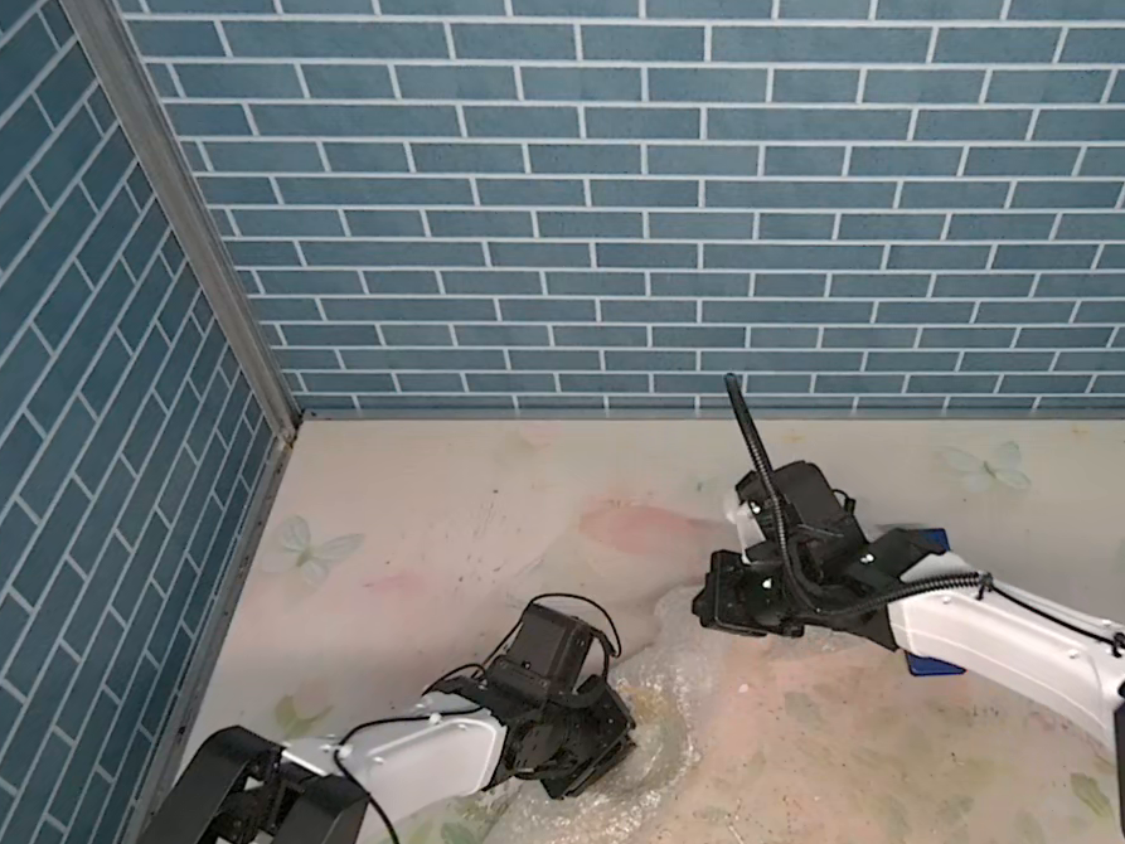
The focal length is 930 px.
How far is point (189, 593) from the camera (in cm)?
104.8
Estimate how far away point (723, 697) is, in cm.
94.2
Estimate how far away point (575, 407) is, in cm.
126.7
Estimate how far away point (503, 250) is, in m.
1.076
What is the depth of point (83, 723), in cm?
86.0
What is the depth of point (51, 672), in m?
0.811
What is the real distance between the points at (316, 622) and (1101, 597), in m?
0.887
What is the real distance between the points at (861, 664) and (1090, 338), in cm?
53.1
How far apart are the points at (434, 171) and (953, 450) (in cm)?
71.9
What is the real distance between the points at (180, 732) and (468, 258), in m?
0.613
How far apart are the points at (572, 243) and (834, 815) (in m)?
0.682
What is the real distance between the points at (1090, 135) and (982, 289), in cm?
20.7
